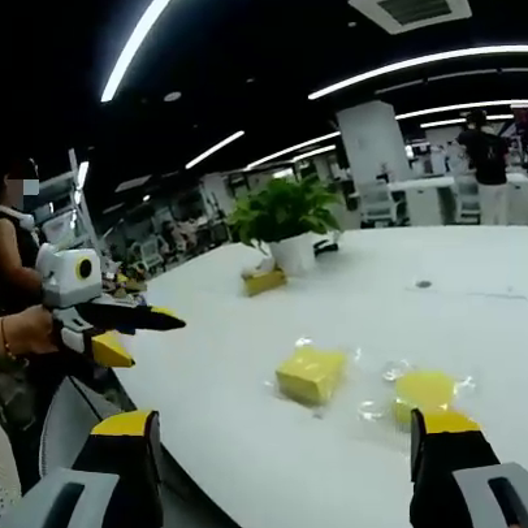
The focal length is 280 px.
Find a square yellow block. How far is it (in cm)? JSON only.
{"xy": [310, 375], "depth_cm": 36.8}
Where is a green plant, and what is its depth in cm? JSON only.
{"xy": [286, 210], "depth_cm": 81.5}
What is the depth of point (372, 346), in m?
0.45
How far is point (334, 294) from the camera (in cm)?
69.3
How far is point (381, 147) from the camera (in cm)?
462.8
